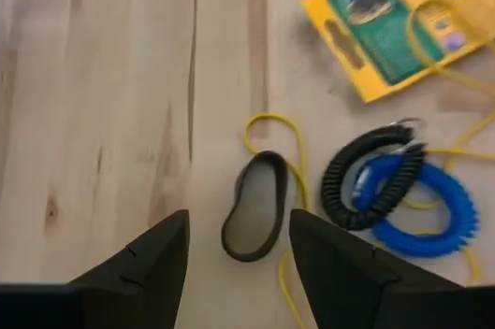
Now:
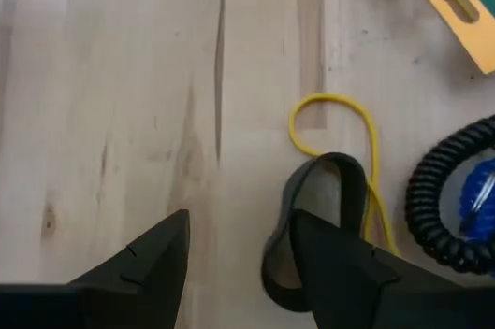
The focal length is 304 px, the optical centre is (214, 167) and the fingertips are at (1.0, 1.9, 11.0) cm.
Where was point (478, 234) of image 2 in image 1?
[361, 206]
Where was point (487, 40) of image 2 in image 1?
[368, 81]
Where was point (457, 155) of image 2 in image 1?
[352, 156]
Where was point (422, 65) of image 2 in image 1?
[334, 95]
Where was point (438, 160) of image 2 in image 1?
[341, 159]
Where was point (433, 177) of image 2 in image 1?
[337, 170]
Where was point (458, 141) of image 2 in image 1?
[353, 147]
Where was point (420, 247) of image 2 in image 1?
[329, 217]
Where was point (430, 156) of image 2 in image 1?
[337, 157]
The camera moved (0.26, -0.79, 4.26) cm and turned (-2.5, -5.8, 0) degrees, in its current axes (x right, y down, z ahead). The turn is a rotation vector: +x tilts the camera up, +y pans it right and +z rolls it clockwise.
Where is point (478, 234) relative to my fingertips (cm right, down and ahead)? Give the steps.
In image 1: (361, 206)
Lens distortion: small
With the camera's turn undone = (361, 206) rotated by (2.5, 5.8, 0) degrees = (400, 194)
Disparity in x = 400 - 478 = -78 px
Pixels from centre = 400 - 214 = 186 px
Depth = (focal length * move right - pixels from centre * move ahead) / disparity = (304 * 0.26 - 186 * 4.26) / (-78) = (79.04 - 792.36) / (-78) = -713.32 / (-78) = 9.1 cm
Right of the camera ~ 8.1 cm
Down from the camera ~ 2.0 cm
From the fingertips = (right, down, depth) - fingertips = (8.1, 2.0, 9.1) - (1.0, 1.9, 11.0) = (7.1, 0.1, -1.9) cm
Is that point where the fingertips would close? no
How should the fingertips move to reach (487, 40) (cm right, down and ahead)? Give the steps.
In image 1: (368, 81)
Lens distortion: small
With the camera's turn undone = (368, 81) rotated by (2.5, 5.8, 0) degrees = (411, 61)
Disparity in x = 411 - 487 = -76 px
Pixels from centre = 411 - 214 = 197 px
Depth = (focal length * move right - pixels from centre * move ahead) / disparity = (304 * 0.26 - 197 * 4.26) / (-76) = (79.04 - 839.22) / (-76) = -760.18 / (-76) = 10.0 cm
Right of the camera = (x - centre x) * depth / focal length = (487 - 214) * 10.0 / 304 = 9.0 cm
Down from the camera = (y - centre y) * depth / focal length = (40 - 167) * 10.0 / 304 = -4.2 cm
From the fingertips = (right, down, depth) - fingertips = (9.0, -4.2, 10.0) - (1.0, 1.9, 11.0) = (8.0, -6.1, -1.0) cm
Is that point where the fingertips would close? no
